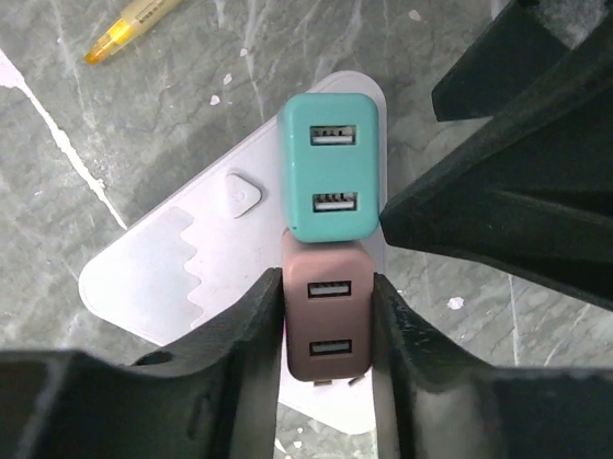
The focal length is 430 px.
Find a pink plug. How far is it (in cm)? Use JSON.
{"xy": [326, 318], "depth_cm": 12.3}
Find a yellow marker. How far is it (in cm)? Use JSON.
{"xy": [148, 6], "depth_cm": 17.0}
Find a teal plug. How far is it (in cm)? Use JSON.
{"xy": [331, 170], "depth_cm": 11.5}
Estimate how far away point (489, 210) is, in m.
0.100
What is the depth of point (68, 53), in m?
0.184
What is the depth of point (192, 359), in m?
0.076
